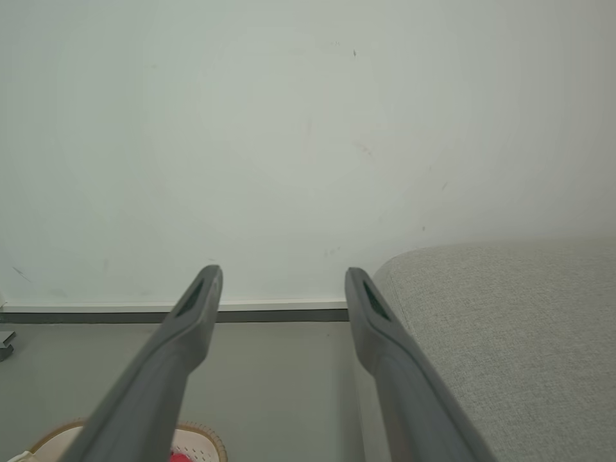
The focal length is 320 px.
Prompt: If I'm looking through this camera, how far away is pixel (191, 260)?
A. 1367 millimeters
B. 744 millimeters
C. 2512 millimeters
D. 405 millimeters
Response: B

Prompt: From this vantage point, how far off is pixel (8, 258)?
A. 252 millimeters
B. 436 millimeters
C. 754 millimeters
D. 1304 millimeters
Response: C

Prompt: Next, the distance between pixel (97, 151) and pixel (421, 59).
A. 998 millimeters
B. 648 millimeters
Response: B

Prompt: Estimate how far from the lens pixel (60, 346) is.
A. 418 millimeters
B. 761 millimeters
Response: B

Prompt: I'd like the distance from the camera to pixel (34, 165).
A. 305 millimeters
B. 647 millimeters
Response: B

Prompt: the depth at pixel (97, 151)?
A. 999 millimeters
B. 403 millimeters
C. 256 millimeters
D. 634 millimeters
Response: D

Prompt: camera to pixel (421, 59) distance pls
A. 320 millimeters
B. 1715 millimeters
C. 560 millimeters
D. 980 millimeters
Response: C

